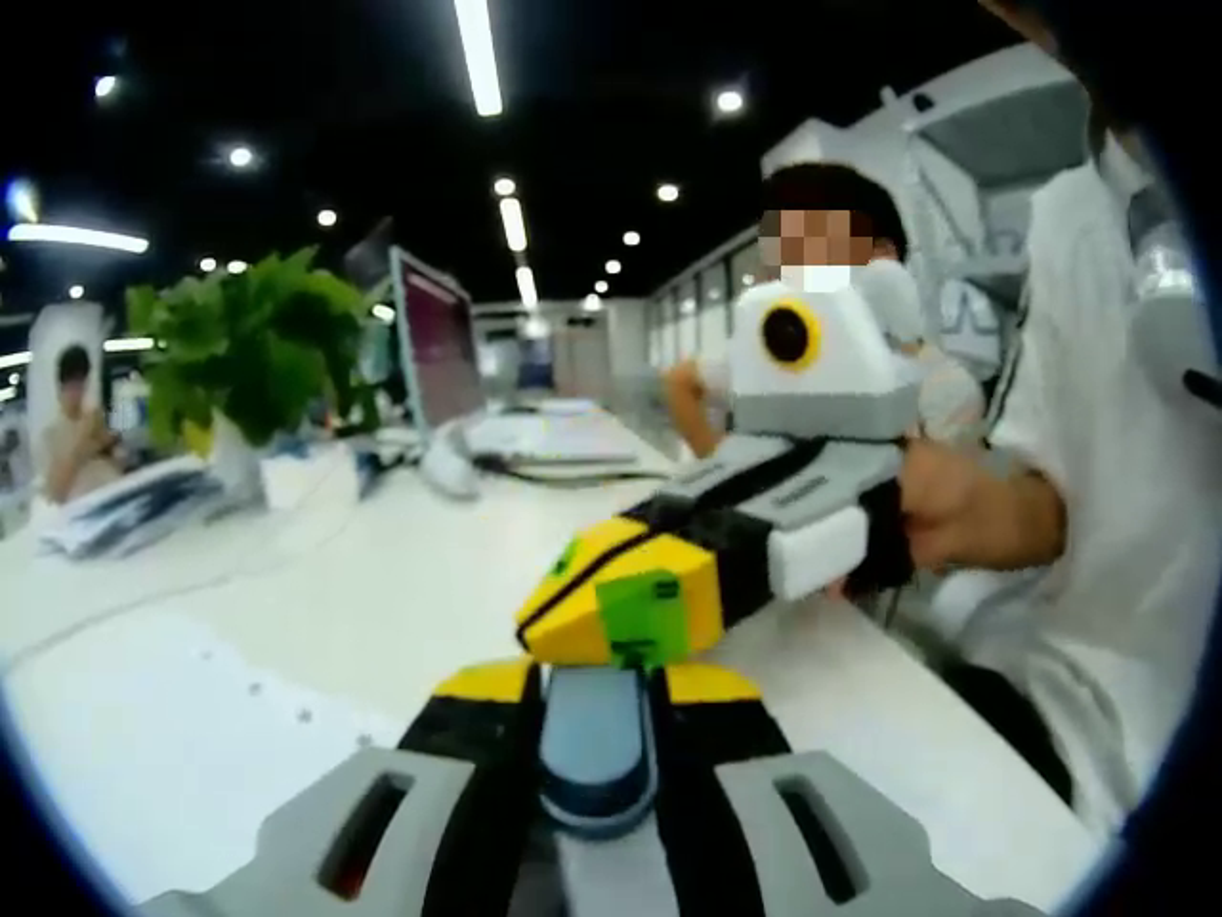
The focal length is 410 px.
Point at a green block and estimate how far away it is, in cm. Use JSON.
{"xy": [642, 616], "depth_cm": 9.0}
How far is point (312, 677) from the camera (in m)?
0.11
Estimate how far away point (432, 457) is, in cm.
35.0
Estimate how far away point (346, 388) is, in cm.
41.0
